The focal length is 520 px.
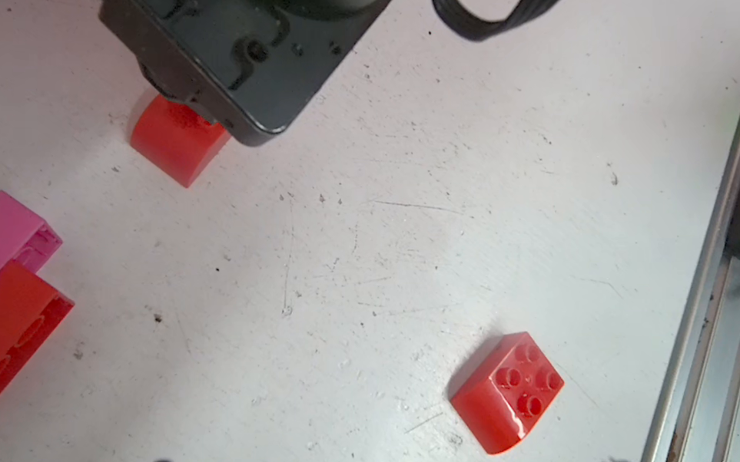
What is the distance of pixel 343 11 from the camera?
0.128m

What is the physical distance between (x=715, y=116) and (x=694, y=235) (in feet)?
0.340

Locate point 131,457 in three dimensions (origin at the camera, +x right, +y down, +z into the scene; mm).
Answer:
(-93, 83, 210)

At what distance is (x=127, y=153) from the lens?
0.778ft

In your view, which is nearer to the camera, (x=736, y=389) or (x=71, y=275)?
(x=71, y=275)

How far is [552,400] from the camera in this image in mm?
255

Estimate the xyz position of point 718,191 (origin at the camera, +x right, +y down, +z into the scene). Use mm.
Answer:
(249, -27, 362)

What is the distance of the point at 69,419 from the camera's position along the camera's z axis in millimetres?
206

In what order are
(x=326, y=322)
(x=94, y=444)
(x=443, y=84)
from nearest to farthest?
(x=94, y=444)
(x=326, y=322)
(x=443, y=84)

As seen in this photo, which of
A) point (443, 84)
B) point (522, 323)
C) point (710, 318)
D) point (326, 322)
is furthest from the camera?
point (710, 318)

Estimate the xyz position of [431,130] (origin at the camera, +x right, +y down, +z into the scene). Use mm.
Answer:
(36, -55, 294)

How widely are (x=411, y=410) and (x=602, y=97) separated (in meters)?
0.237

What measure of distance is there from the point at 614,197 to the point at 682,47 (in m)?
0.156

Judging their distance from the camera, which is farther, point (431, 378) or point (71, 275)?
point (431, 378)

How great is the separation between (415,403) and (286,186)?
0.117 m

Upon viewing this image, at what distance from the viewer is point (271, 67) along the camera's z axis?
4.83 inches

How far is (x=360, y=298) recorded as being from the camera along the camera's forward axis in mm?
257

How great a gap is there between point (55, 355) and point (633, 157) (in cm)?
34.3

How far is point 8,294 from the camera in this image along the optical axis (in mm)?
182

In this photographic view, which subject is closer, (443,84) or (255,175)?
(255,175)

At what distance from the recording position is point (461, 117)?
30.3 centimetres

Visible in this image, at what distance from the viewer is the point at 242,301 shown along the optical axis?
238mm

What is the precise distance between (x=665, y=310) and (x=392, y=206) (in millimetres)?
186
